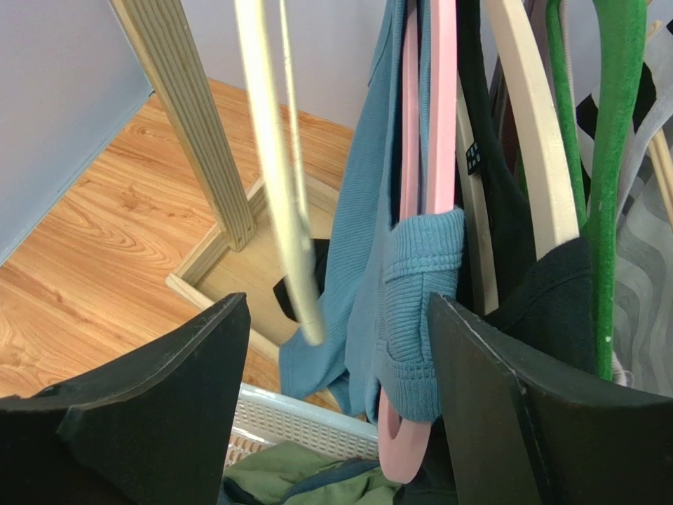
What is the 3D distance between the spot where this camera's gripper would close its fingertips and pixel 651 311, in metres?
0.257

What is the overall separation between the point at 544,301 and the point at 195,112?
0.378 metres

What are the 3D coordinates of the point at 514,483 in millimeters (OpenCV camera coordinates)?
(30, 39, 75)

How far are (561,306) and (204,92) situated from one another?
15.13 inches

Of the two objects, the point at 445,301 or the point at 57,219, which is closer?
the point at 445,301

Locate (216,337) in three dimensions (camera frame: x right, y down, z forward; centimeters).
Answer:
(-2.9, 2.1, 11.2)

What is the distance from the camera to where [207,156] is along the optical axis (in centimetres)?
47.3

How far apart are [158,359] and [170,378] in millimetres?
10

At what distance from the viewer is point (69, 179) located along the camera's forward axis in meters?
0.716

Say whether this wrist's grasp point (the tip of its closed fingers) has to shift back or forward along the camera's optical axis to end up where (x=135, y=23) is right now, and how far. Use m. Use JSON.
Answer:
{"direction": "forward", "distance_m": 0.173}

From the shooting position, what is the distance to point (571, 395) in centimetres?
6.6

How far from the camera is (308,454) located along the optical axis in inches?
20.13

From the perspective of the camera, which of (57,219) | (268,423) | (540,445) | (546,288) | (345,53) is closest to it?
(540,445)

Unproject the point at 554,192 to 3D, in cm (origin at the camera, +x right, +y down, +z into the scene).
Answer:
(6.3, -1.7, 13.0)

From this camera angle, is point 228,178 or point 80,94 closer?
point 228,178

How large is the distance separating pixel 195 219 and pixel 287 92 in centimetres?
24.6

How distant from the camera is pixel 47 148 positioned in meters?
0.695

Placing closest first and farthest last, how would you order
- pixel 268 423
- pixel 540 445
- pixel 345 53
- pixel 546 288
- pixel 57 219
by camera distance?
1. pixel 540 445
2. pixel 546 288
3. pixel 268 423
4. pixel 345 53
5. pixel 57 219

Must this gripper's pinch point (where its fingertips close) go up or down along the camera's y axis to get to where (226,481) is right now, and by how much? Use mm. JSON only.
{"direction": "down", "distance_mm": 226}

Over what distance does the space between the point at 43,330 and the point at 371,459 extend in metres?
0.467

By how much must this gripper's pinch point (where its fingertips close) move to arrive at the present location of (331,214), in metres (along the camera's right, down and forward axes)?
(-0.008, -0.072, 0.517)

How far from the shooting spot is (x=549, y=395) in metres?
0.064

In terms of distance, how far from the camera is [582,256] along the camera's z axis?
122mm

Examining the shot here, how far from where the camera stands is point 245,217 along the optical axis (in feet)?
1.994

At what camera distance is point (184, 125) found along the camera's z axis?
0.419 meters

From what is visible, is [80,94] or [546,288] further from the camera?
[80,94]

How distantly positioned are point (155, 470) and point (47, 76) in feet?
2.520
